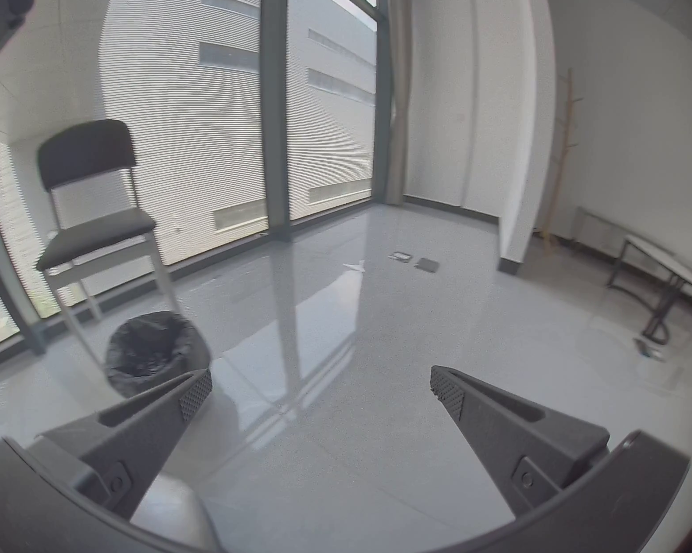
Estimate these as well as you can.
Please report the distance between the lens and the spot at pixel 261,74.
a. 16cm
b. 99cm
c. 29cm
d. 53cm
b.
Which one is farther, camera-wise: the spot at pixel 159,109 or the spot at pixel 247,191?
a. the spot at pixel 247,191
b. the spot at pixel 159,109
a.
The spot at pixel 397,137 is how far from the camera?
a. 433cm
b. 218cm
b.
Tell me the distance from the viewpoint to the spot at pixel 434,108.
a. 205cm
b. 451cm
c. 42cm
d. 93cm
a.
Depth to the spot at pixel 359,63, please.
a. 39cm
b. 165cm
c. 80cm
b.
Where along the depth axis is the spot at pixel 358,169, counting from the camera?
a. 449cm
b. 222cm
b.
How much distance lies between the spot at pixel 159,109 and the spot at pixel 247,191, point to point?
a. 69cm
b. 8cm
c. 16cm
d. 33cm
a.
